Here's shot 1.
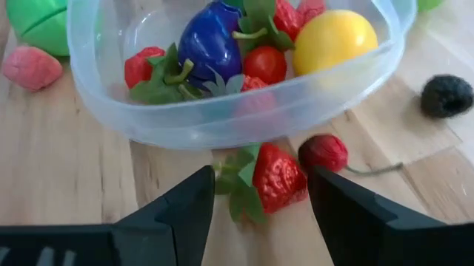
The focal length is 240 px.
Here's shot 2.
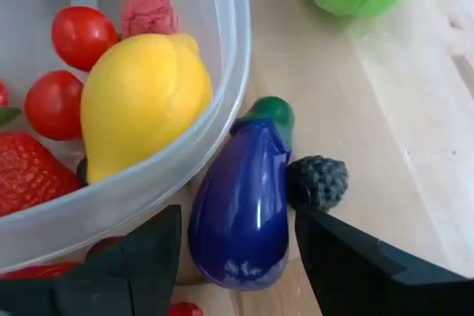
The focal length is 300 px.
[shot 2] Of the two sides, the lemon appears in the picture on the left.
